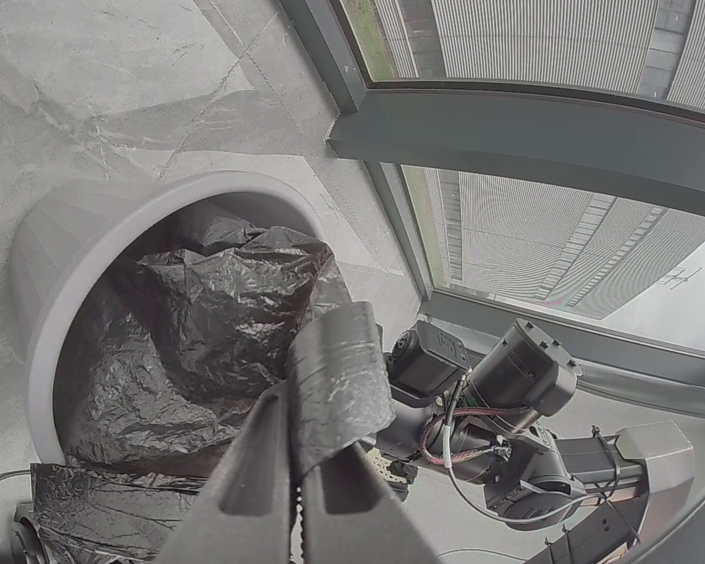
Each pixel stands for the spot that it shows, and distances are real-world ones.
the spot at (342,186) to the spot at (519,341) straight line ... 0.60m
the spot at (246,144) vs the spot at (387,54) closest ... The spot at (246,144)
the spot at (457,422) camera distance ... 0.21m
